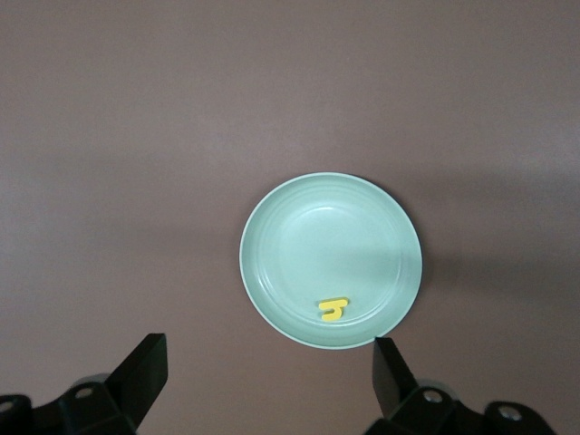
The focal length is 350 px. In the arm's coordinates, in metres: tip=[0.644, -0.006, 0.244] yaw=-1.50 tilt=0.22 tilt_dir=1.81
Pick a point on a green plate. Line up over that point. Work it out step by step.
Green plate: at (327, 239)
Spot straight below the gripper: (330, 248)
Error right in the image ≈ -0.004 m
Error up in the image ≈ 0.010 m
Image right, in the arm's axes = (cos(yaw), sin(yaw)) = (cos(-1.50), sin(-1.50)) = (0.071, -0.997)
Image up, in the arm's axes = (-sin(yaw), cos(yaw)) = (0.997, 0.071)
Move = error right * image right + error up * image up = -0.004 * (0.071, -0.997) + 0.010 * (0.997, 0.071) = (0.010, 0.005) m
Goal = tip + move = (0.644, -0.006) + (0.010, 0.005) = (0.654, -0.001) m
Length of the move = sqrt(0.010^2 + 0.005^2) = 0.011 m
Already lined up (within 0.02 m)? 0.011 < 0.02, so yes
